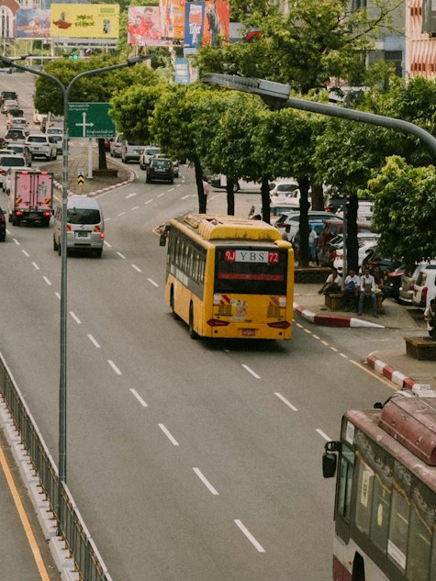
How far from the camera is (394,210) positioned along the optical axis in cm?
4513

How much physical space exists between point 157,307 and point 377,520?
33859 mm

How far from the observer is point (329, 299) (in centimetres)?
5776

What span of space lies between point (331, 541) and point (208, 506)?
3.20m

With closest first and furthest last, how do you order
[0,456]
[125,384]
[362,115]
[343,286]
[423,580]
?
[362,115]
[423,580]
[0,456]
[125,384]
[343,286]

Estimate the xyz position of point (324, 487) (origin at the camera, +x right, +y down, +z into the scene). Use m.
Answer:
(2.14, 3.96, 33.84)

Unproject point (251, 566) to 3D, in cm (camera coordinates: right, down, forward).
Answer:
(55, 463, 2834)

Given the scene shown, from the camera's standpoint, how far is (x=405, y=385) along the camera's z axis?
142 feet

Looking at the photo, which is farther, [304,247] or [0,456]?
[304,247]

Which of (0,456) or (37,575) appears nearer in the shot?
(37,575)

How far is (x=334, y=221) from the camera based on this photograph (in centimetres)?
7422

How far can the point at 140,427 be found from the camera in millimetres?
39339

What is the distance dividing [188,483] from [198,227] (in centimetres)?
1799

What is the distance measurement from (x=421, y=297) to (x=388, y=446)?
1356 inches

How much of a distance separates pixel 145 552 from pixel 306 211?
36745 mm

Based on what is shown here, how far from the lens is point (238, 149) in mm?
67270

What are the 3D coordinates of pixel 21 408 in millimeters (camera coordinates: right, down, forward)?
(-4199, 2532, 36185)

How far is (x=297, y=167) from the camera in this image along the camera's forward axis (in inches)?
2452

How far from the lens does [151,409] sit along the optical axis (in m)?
41.3

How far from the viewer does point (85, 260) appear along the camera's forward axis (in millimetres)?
69464

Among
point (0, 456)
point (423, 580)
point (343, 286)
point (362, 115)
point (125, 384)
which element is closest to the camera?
point (362, 115)

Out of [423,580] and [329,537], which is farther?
[329,537]

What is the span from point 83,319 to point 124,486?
2094 centimetres
